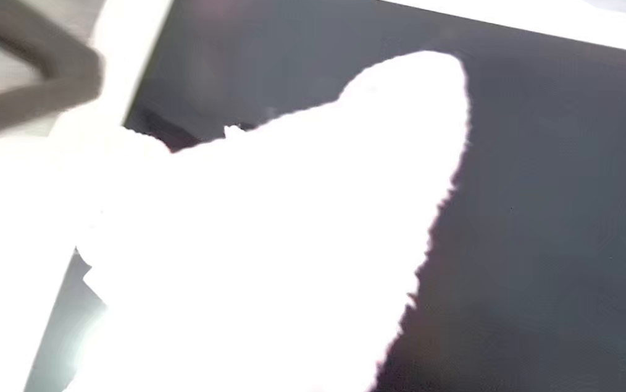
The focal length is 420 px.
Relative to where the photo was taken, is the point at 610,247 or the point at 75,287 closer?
the point at 610,247

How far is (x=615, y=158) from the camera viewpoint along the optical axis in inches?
4.15

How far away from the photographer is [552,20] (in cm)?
11.2

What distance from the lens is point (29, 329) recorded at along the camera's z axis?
0.436 ft

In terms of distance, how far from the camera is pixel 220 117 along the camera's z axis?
5.02 inches

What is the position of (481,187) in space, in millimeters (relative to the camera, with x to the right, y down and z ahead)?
(42, -3, 111)

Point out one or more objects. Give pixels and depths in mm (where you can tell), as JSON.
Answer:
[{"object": "cloth", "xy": [267, 262]}, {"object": "dark screen", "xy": [620, 197], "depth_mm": 105}]

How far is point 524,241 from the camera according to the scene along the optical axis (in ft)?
0.355

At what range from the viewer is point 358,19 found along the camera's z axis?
122mm

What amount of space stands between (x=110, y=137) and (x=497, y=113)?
120 mm

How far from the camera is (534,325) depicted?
0.349ft

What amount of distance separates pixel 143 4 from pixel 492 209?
5.08 inches

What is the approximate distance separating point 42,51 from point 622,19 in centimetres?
16.0

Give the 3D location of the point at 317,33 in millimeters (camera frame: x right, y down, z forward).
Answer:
(1, -47, 124)

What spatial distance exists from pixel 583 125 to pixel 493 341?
5.4cm

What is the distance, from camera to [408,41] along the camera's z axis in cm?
11.9

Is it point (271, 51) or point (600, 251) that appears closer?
point (600, 251)
